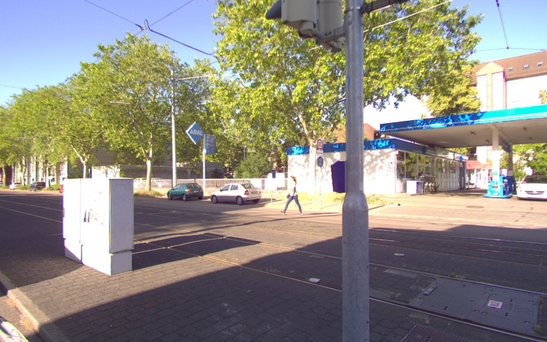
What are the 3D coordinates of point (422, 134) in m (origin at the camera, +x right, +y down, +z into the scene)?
(11.20, -2.65, 24.44)

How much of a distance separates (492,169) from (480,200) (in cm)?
3030

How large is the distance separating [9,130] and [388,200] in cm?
6759

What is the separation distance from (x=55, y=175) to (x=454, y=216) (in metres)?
71.7

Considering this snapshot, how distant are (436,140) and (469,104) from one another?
26.4 m

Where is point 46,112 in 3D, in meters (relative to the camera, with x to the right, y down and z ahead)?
(-27.93, -7.00, 39.41)

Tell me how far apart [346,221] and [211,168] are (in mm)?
48686

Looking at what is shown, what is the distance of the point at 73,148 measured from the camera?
43.6 metres

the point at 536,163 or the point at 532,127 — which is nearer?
the point at 532,127

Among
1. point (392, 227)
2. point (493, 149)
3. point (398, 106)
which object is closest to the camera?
point (392, 227)

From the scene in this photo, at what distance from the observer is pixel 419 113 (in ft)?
202

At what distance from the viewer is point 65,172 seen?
6219 cm

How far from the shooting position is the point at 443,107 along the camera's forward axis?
161ft

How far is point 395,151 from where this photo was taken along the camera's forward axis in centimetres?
2289

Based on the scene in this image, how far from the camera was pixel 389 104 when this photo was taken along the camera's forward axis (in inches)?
833

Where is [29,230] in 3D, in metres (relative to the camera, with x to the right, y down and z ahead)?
(-7.10, 1.69, 9.27)

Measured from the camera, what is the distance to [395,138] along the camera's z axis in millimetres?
22819

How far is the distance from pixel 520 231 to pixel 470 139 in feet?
70.7

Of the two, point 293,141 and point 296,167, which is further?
point 293,141

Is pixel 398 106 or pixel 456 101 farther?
pixel 456 101

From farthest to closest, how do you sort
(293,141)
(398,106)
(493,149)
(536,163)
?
1. (293,141)
2. (493,149)
3. (536,163)
4. (398,106)

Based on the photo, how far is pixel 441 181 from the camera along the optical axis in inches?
1268

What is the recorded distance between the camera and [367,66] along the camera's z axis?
1.95 m
